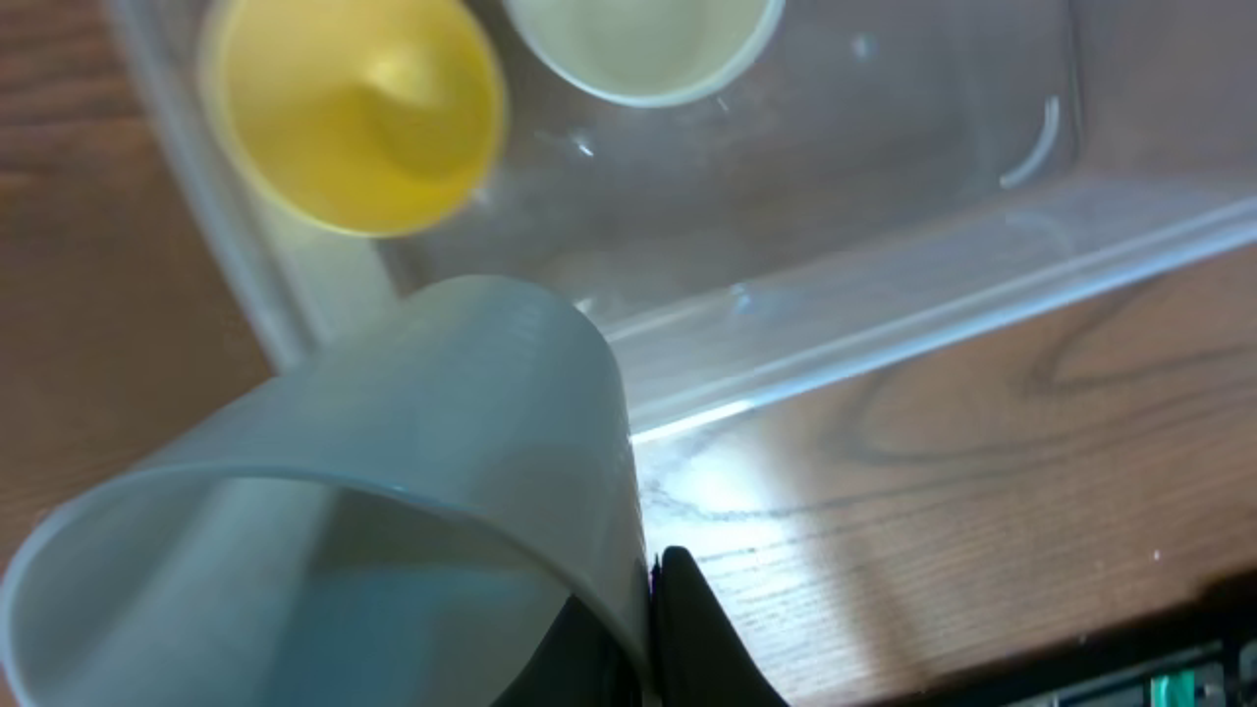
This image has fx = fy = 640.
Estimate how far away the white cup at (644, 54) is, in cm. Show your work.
Actual size ≈ 8.8 cm
Opposite edges: (537, 54), (759, 54)
Size in the image = 759 − 537 = 222 px
Depth = focal length × actual size / size in the image = 640 × 8.8 / 222 = 25.4 cm
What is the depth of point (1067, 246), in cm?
28.3
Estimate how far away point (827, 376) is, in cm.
29.3
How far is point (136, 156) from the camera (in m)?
0.252
